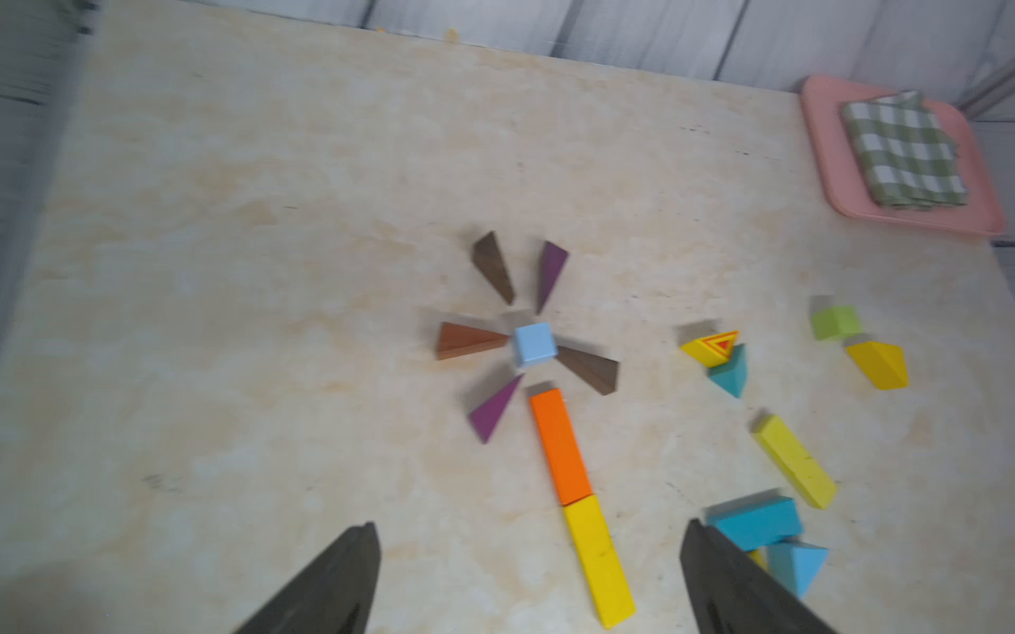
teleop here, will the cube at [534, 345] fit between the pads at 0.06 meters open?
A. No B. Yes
B
